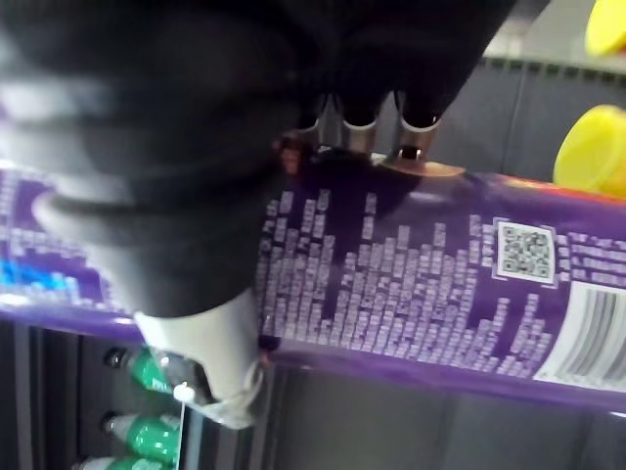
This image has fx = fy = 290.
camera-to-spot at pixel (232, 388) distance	8 cm
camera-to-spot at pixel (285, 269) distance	8 cm
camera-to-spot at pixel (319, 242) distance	8 cm
